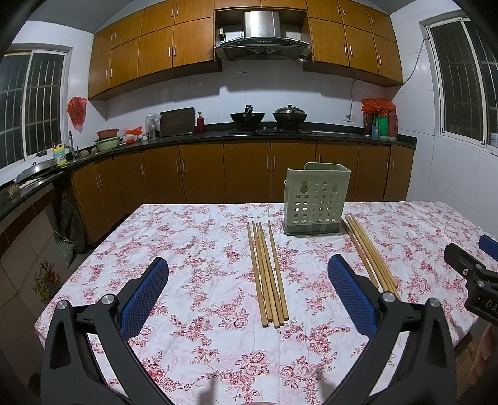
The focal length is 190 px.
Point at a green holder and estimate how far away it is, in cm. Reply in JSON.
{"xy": [313, 202], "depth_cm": 37.5}
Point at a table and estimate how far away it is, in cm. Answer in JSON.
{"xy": [186, 281], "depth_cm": 28.3}
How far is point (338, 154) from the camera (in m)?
1.47
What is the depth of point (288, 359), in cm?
15.9
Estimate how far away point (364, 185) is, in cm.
156.6
